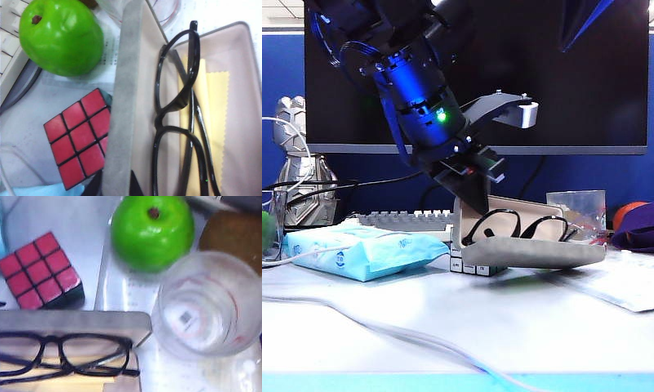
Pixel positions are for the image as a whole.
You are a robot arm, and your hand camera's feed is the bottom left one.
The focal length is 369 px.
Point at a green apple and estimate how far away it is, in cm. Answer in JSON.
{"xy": [152, 228], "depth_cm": 31.9}
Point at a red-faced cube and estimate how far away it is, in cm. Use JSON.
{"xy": [41, 269], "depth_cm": 32.4}
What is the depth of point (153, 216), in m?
0.322
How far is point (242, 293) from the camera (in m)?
0.349
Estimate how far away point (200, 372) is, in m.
0.344
